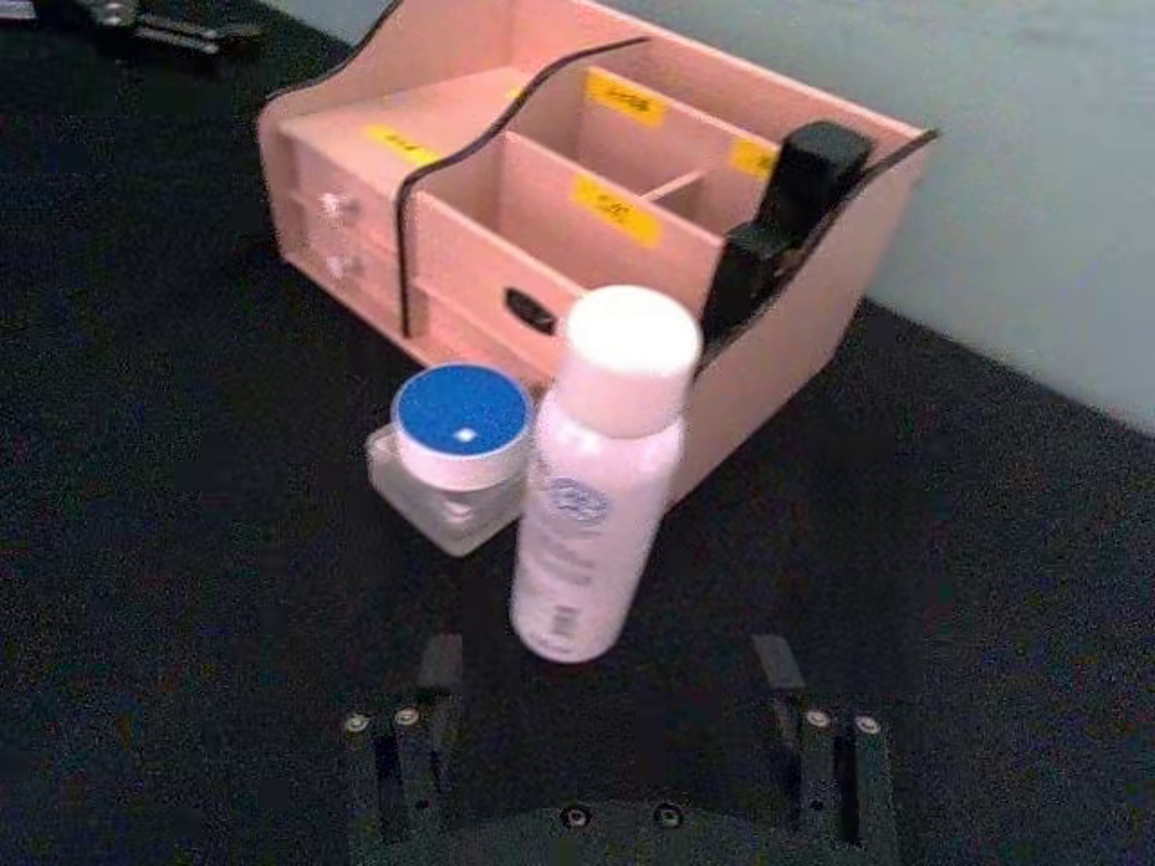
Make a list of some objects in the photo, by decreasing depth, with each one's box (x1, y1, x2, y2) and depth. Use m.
pink wooden desk organizer: [260, 0, 935, 498], 0.336 m
black metal tool: [702, 121, 873, 343], 0.265 m
jar with blue lid: [366, 364, 532, 556], 0.258 m

